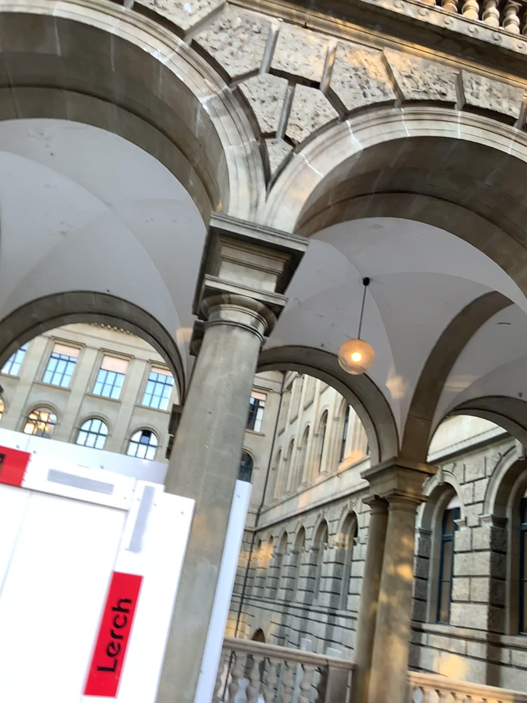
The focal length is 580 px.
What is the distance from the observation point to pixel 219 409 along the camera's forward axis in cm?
319

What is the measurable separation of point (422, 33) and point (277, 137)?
164 centimetres

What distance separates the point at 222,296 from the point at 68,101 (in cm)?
250

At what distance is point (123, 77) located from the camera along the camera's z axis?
14.2 feet

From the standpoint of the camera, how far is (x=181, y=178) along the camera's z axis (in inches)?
189

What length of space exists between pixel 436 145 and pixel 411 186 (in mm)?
506

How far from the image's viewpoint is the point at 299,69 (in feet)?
13.6

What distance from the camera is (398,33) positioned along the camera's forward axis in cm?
450

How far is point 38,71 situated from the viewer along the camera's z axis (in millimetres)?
4426

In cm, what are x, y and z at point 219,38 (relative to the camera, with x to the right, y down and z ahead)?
(-30, -215, 411)

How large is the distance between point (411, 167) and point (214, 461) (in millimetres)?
2854

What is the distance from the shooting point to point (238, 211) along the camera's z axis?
3.67 meters

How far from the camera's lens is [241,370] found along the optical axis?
3264 millimetres

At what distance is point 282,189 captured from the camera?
12.6 ft

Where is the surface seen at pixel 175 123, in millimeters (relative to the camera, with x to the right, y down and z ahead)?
(-657, -1669, 4426)

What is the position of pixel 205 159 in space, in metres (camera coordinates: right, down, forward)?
(-0.43, -1.41, 4.46)

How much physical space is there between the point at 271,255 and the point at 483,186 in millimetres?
2128
